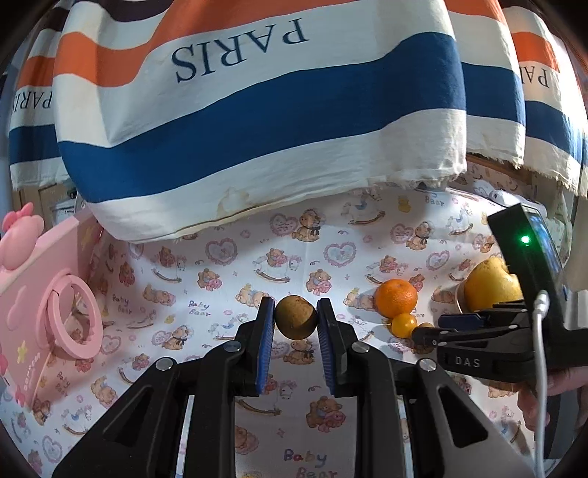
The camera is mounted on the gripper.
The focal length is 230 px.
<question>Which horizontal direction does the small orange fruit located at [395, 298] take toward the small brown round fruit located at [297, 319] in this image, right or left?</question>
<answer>left</answer>
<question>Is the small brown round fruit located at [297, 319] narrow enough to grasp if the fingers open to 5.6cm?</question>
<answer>yes</answer>
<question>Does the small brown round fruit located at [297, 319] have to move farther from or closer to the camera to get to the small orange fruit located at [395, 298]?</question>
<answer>farther</answer>
